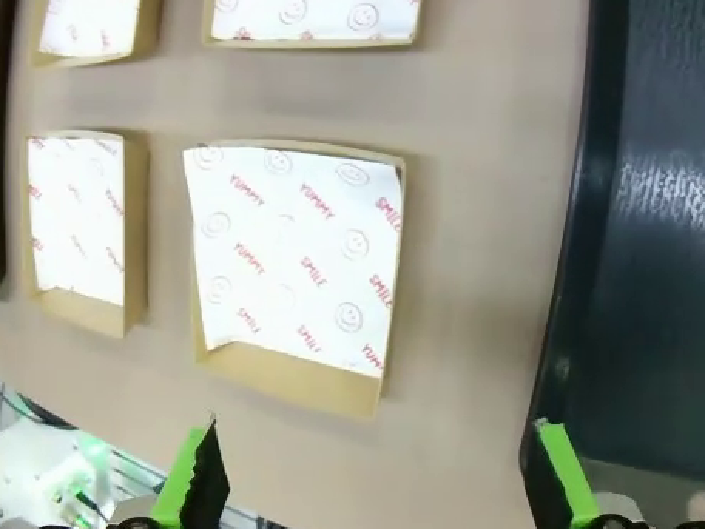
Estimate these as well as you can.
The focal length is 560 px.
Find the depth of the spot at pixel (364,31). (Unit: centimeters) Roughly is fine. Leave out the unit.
29
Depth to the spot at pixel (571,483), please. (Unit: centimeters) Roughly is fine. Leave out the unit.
11
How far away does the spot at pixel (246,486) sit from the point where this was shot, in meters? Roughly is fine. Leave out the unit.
0.39
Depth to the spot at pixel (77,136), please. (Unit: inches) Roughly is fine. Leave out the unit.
15
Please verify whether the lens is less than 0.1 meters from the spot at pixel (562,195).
no
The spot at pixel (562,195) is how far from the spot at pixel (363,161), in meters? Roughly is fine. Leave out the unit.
0.11
